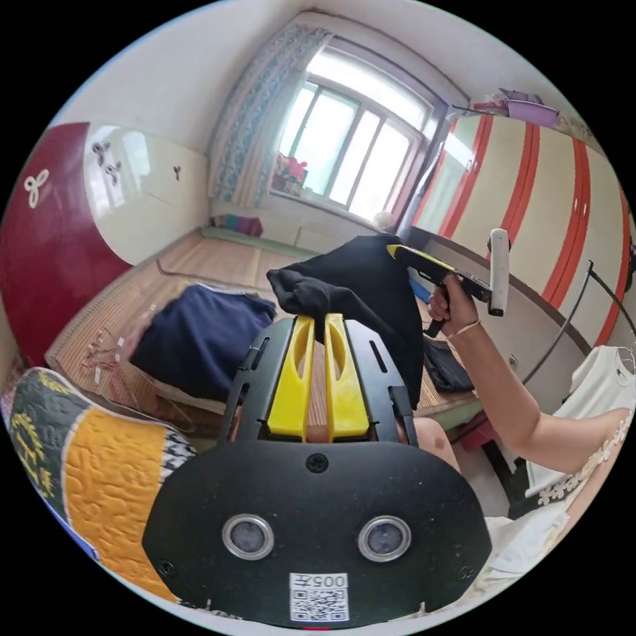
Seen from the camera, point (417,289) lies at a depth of two hundred four centimetres.
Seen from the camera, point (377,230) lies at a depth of two hundred nine centimetres.
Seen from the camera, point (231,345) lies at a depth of thirty-nine centimetres.
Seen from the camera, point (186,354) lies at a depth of thirty-two centimetres.
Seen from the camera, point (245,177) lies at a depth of one hundred thirty-seven centimetres.
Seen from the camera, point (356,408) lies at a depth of seven centimetres.
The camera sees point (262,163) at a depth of one hundred thirty-two centimetres.
